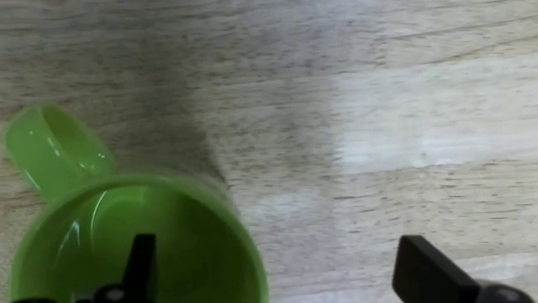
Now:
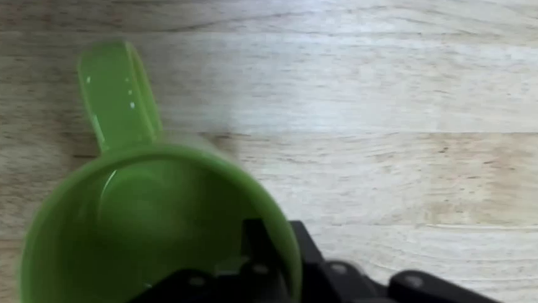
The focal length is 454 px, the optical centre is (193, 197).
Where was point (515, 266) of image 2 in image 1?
out of view
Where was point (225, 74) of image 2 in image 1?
[492, 99]
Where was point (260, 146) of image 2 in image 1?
[529, 170]
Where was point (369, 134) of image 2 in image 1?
out of view
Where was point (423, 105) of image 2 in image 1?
out of view
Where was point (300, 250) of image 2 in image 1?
on the gripper
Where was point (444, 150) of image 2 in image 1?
out of view
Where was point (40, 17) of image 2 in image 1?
[301, 63]
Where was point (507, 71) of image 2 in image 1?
out of view
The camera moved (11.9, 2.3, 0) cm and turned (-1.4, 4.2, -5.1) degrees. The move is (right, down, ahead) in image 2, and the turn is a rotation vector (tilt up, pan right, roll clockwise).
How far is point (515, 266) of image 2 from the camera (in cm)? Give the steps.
Same point in image 1: out of view, so can't triangulate
Depth by eye ~ 26.6 cm
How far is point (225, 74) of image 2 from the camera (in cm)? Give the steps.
Same point in image 1: (492, 99)
Lens distortion: small
With the camera's turn undone = (492, 99) rotated by (1.4, -4.2, 5.1) degrees = (455, 116)
Parallax in x = 455 - 225 = 230 px
Pixels from centre = 455 - 193 = 262 px
Depth = (focal length * move right - pixels from centre * move ahead) / parallax = (454 * 11.9 - 262 * 0) / 230 = (5402.6 - 0) / 230 = 5402.6 / 230 = 23.5 cm
